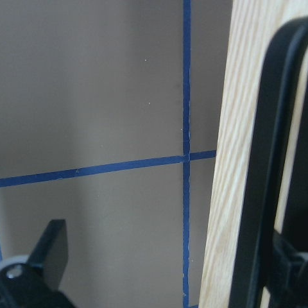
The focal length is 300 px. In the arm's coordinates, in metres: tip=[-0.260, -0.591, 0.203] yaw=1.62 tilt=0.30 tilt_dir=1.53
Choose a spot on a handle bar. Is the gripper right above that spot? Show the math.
Handle bar: at (274, 166)
Going straight down, the gripper lands at: (97, 149)
Gap right in the picture ≈ 0.026 m
Gap up in the picture ≈ 0.044 m (measured parallel to the ground, though from here the point appears below the landing spot)
Picture right, in the arm's axes = (cos(yaw), sin(yaw)) = (cos(1.62), sin(1.62)) = (-0.049, 0.999)
Picture up, in the arm's axes = (-sin(yaw), cos(yaw)) = (-0.999, -0.049)
Move = gap right × picture right + gap up × picture up = 0.026 × (-0.049, 0.999) + 0.044 × (-0.999, -0.049) = (-0.045, 0.024) m
Goal = tip + move = (-0.260, -0.591) + (-0.045, 0.024) = (-0.305, -0.567) m
Length of the move = √((-0.045)² + 0.024²) = 0.051 m
Lined up (within 0.02 m)? 0.051 ≥ 0.02, so no
